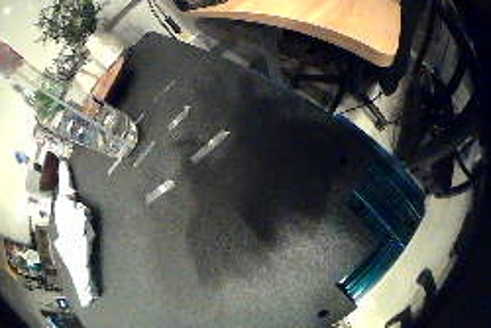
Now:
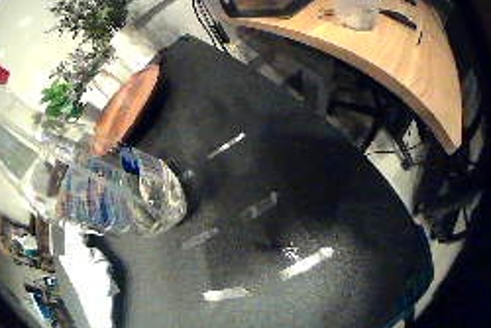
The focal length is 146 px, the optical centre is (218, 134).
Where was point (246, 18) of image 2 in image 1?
[195, 10]
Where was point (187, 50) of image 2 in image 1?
[149, 43]
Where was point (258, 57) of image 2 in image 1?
[219, 45]
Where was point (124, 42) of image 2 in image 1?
[97, 44]
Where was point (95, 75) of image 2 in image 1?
[75, 75]
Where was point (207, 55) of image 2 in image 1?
[165, 44]
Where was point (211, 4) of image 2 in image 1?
[165, 3]
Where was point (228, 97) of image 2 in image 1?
[170, 65]
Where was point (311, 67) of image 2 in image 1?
[255, 41]
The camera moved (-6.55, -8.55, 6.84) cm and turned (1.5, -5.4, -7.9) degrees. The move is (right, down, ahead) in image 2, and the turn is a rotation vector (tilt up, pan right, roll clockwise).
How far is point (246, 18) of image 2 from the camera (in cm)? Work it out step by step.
In image 1: (195, 10)
Lens distortion: too large to triangulate
Depth by eye: about 34.9 cm
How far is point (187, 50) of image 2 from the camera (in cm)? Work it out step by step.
In image 1: (149, 43)
Lens distortion: too large to triangulate
Depth by eye: about 37.6 cm
